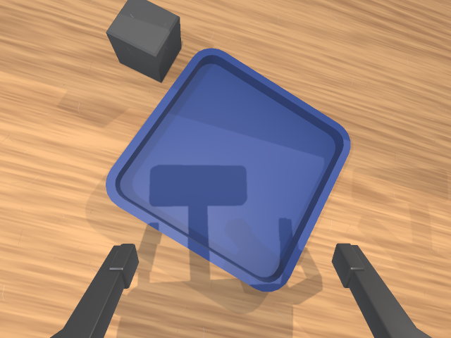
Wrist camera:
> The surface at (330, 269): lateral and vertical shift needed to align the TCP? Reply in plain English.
Aligning the claw with the surface at (330, 269) in the gripper frame takes 89 mm right and 89 mm down.
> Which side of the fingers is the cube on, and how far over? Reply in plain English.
The left-right offset of the cube with respect to the end effector is 66 mm left.
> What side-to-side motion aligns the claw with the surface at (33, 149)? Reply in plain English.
The side offset from the fingertips to the surface at (33, 149) works out to 163 mm left.
